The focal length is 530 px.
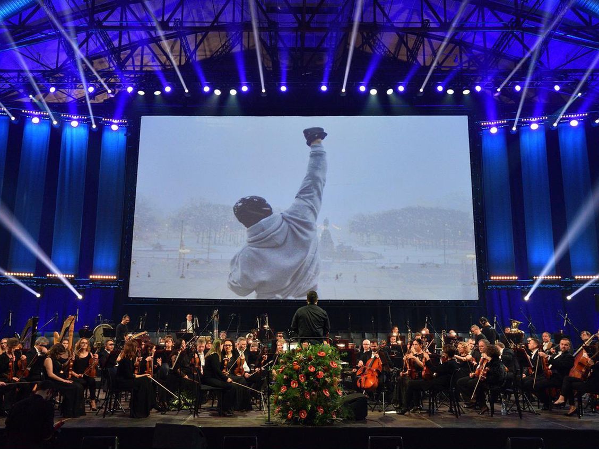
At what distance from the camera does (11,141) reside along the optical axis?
15347 mm

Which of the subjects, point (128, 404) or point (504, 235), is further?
point (504, 235)

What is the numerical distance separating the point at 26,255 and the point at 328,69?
953 centimetres

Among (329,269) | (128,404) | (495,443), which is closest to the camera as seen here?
(495,443)

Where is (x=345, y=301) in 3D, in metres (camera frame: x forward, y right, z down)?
(13.43, 1.15, 1.95)

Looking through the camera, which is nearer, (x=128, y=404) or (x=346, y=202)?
(x=128, y=404)

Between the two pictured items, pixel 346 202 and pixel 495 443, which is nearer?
pixel 495 443

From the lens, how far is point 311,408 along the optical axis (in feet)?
20.7

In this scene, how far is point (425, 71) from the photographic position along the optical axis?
13.6m

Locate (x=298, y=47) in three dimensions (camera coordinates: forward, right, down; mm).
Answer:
(14964, -17, -4964)

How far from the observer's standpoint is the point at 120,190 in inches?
597

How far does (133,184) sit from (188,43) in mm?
4058

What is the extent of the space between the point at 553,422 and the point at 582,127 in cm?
1062

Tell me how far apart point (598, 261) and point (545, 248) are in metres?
1.36

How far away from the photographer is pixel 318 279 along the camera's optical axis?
43.8 ft

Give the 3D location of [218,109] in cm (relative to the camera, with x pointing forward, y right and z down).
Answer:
(1444, -221, -312)

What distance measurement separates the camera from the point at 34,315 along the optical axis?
567 inches

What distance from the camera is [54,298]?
14.4 m

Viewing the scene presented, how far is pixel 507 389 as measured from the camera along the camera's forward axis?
27.3ft

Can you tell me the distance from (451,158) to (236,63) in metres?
6.78

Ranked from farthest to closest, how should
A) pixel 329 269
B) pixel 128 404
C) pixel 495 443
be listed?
pixel 329 269 → pixel 128 404 → pixel 495 443

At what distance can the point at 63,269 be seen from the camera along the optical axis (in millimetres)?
14501

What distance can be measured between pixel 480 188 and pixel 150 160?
8879 mm
